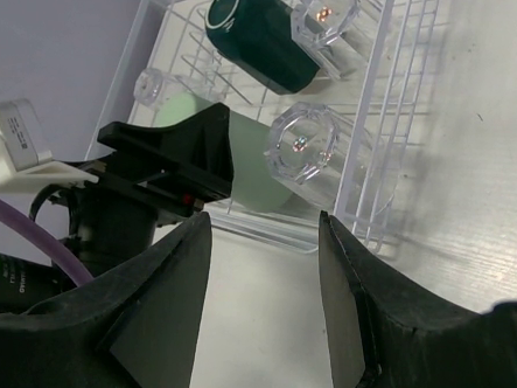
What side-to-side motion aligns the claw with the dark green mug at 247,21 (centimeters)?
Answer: 2.5 centimeters to the left
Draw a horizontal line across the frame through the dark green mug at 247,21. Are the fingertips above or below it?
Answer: below
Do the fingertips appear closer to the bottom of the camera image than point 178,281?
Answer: no
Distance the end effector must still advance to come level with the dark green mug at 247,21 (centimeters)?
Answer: ~28.8 centimeters
